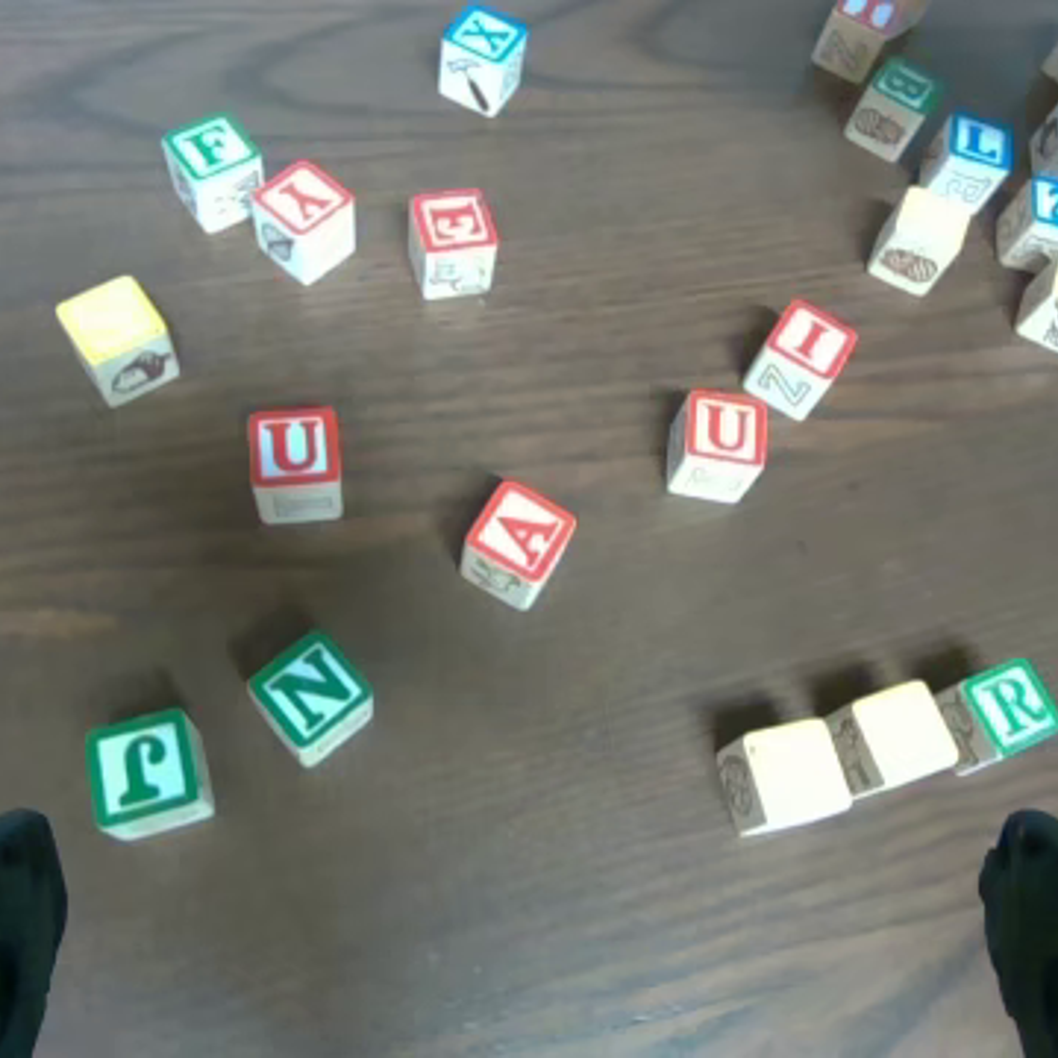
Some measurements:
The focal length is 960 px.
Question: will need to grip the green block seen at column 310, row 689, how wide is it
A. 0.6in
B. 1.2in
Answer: B

